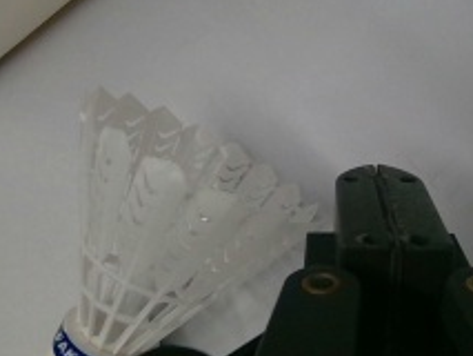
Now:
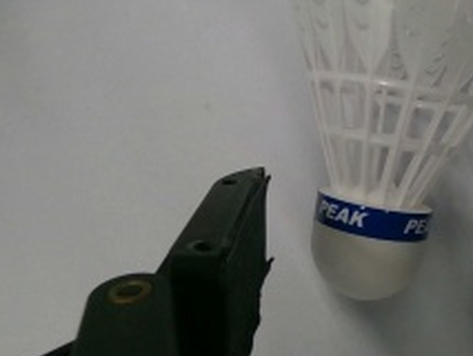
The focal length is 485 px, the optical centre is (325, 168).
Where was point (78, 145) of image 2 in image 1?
out of view
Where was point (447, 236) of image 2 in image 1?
hidden
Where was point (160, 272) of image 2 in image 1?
on the gripper
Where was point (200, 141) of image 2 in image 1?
out of view
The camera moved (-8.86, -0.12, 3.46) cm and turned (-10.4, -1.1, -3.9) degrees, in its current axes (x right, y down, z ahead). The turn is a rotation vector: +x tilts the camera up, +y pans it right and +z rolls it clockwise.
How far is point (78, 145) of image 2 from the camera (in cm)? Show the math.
In image 1: out of view, so can't triangulate
Estimated depth ≈ 15.6 cm
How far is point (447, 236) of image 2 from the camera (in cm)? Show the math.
In image 1: hidden, so can't triangulate
Estimated depth ≈ 11.7 cm
